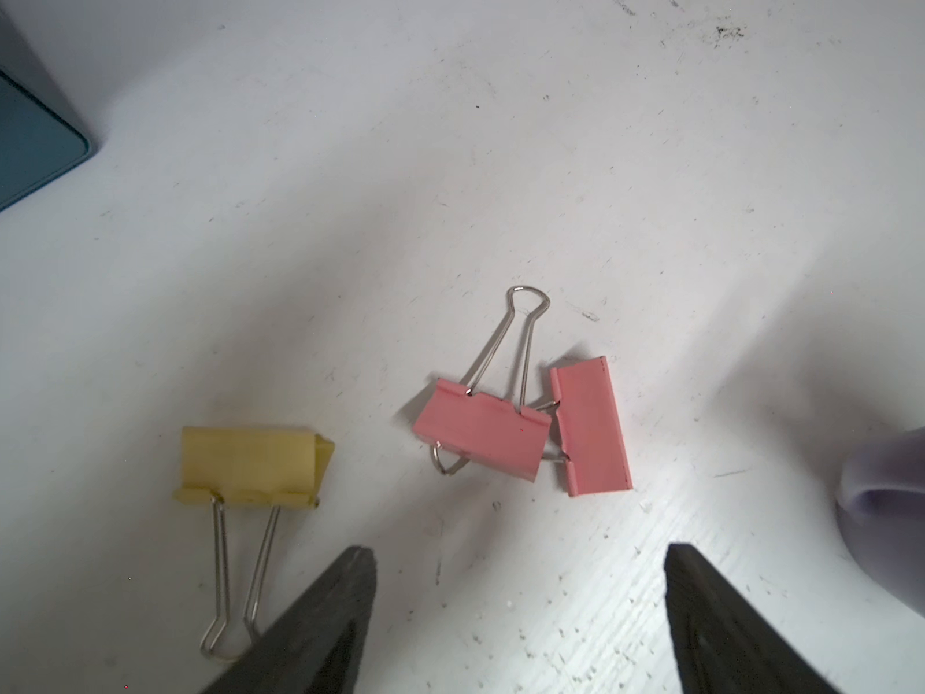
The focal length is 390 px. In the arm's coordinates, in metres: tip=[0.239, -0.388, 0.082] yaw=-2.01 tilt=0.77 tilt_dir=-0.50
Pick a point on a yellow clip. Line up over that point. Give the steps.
Yellow clip: at (244, 466)
Going straight down, the gripper lands at: (511, 520)
Gap right in the image ≈ -0.102 m
Gap up in the image ≈ 0.020 m
Image right, in the arm's axes = (cos(yaw), sin(yaw)) = (cos(-2.01), sin(-2.01)) = (-0.425, -0.905)
Image up, in the arm's axes = (-sin(yaw), cos(yaw)) = (0.905, -0.425)
Move = gap right × image right + gap up × image up = -0.102 × (-0.425, -0.905) + 0.020 × (0.905, -0.425) = (0.061, 0.084) m
Target = tip + move = (0.239, -0.388) + (0.061, 0.084) = (0.300, -0.304) m
Distance to move = √(0.061² + 0.084²) = 0.104 m
Lined up to begin with (within 0.02 m)? 0.104 ≥ 0.02, so no
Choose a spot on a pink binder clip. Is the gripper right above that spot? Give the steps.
Pink binder clip: at (467, 423)
Going straight down, the gripper lands at: (511, 520)
Gap right in the image ≈ -0.018 m
Gap up in the image ≈ 0.037 m
Image right, in the arm's axes = (cos(yaw), sin(yaw)) = (cos(-2.01), sin(-2.01)) = (-0.425, -0.905)
Image up, in the arm's axes = (-sin(yaw), cos(yaw)) = (0.905, -0.425)
Move = gap right × image right + gap up × image up = -0.018 × (-0.425, -0.905) + 0.037 × (0.905, -0.425) = (0.041, 0.001) m
Target = tip + move = (0.239, -0.388) + (0.041, 0.001) = (0.280, -0.387) m
Distance to move = √(0.041² + 0.001²) = 0.041 m
Lined up (within 0.02 m)? 0.041 ≥ 0.02, so no
